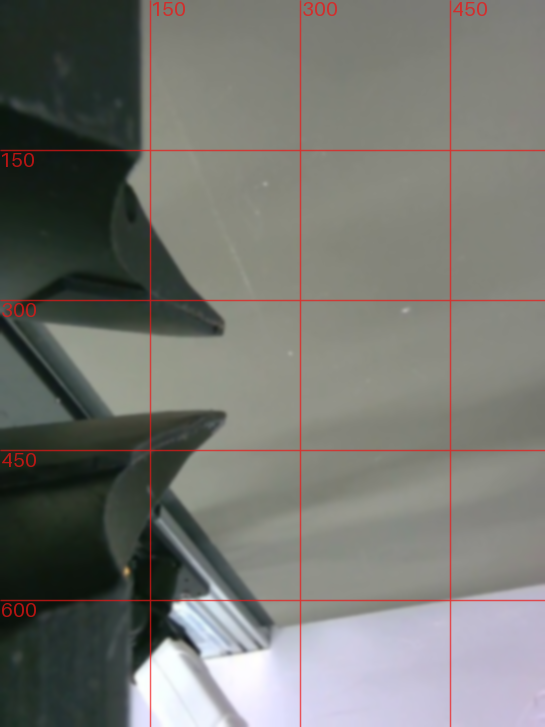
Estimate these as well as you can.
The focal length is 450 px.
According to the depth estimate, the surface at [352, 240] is 13.5 inches from the camera.
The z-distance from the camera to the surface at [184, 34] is 10.5 inches.
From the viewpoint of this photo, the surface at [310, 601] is 26.7 inches away.
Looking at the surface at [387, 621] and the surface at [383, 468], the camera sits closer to the surface at [383, 468].
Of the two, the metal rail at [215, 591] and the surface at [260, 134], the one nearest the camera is the surface at [260, 134].
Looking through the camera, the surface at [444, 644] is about 26.2 inches away.
